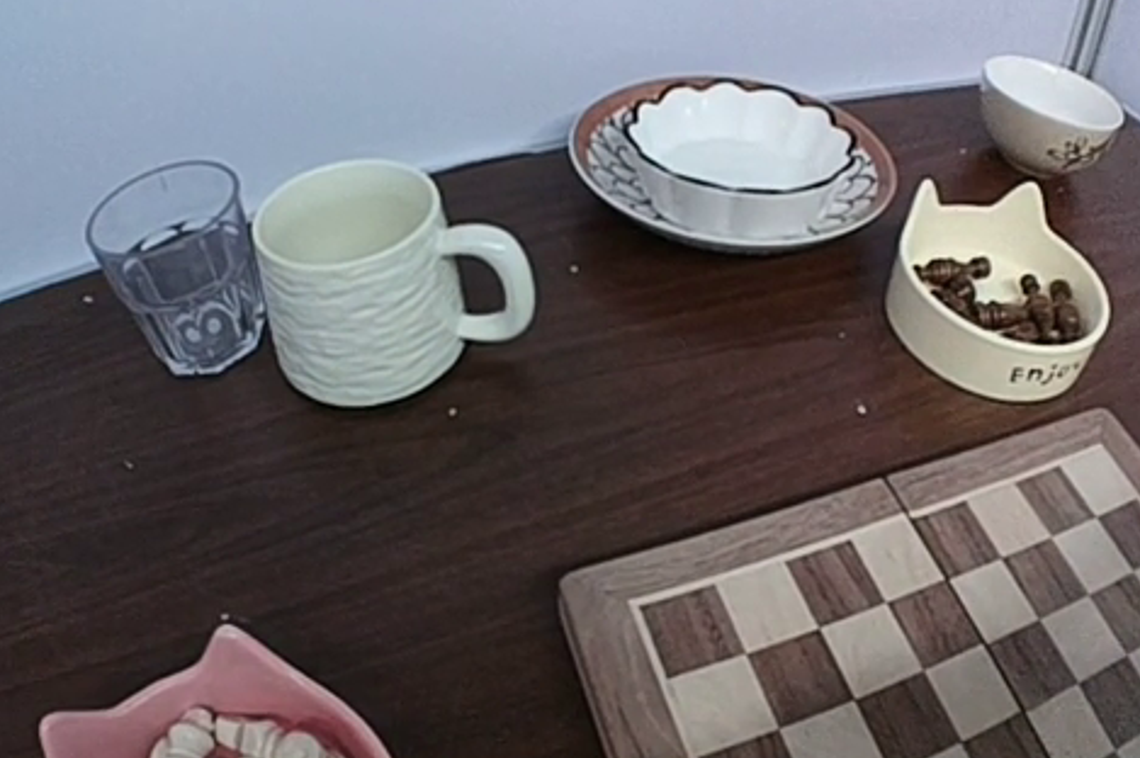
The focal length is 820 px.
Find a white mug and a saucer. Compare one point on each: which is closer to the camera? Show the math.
White mug: pixel (385, 312), depth ≈ 35.7 cm
Saucer: pixel (601, 149), depth ≈ 50.2 cm
Comparison: 35.7 < 50.2
Closer: white mug
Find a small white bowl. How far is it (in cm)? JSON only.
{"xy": [1056, 122], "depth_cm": 48.2}
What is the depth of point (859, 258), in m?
0.47
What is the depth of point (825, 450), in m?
0.37
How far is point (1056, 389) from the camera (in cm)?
38.1
